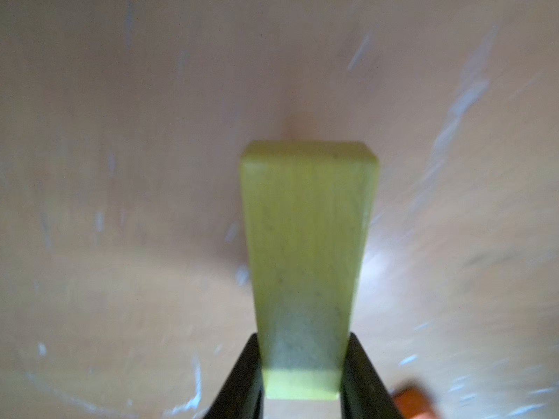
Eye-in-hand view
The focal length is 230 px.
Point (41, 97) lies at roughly 9 cm from the camera.
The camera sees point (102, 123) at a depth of 9 cm.
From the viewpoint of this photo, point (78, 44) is 8 cm away.
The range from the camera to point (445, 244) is 10 cm.
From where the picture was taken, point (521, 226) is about 10 cm away.
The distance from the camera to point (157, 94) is 9 cm.
